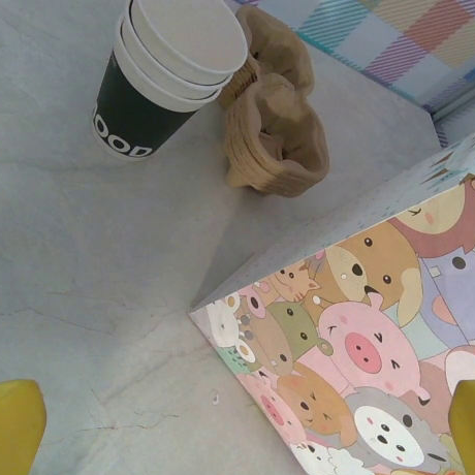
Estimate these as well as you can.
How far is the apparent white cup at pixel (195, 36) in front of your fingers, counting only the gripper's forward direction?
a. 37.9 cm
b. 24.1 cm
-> b
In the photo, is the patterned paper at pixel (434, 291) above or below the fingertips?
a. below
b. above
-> b
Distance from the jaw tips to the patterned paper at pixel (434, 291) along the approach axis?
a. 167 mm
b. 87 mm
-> b
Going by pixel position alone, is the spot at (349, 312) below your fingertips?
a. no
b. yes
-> a
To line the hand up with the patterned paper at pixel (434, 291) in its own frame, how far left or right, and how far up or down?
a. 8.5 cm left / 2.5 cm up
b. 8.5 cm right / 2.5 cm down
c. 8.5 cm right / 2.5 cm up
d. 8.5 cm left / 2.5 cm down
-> b
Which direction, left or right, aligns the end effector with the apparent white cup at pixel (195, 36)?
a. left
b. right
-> a
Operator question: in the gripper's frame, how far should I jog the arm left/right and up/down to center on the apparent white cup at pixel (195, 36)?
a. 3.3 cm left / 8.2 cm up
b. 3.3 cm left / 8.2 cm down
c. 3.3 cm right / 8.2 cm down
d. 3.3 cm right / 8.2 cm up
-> a
